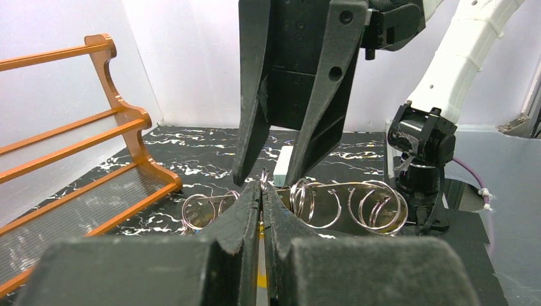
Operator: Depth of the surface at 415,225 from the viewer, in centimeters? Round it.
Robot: 42
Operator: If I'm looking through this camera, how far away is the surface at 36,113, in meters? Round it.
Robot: 0.61
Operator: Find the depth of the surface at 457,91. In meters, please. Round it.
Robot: 0.39
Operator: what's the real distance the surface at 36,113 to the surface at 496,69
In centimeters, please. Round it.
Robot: 102
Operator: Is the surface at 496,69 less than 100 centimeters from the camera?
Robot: Yes.
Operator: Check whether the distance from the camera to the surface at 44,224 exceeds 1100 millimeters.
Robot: No.
